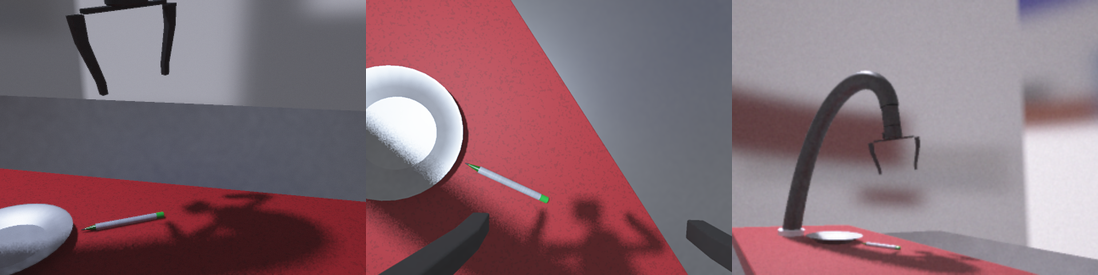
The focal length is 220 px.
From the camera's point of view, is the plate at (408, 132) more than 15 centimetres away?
yes
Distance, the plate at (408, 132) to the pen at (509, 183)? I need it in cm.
Somewhere around 16.3 centimetres.
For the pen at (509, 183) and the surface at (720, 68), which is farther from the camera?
The surface at (720, 68) is more distant.
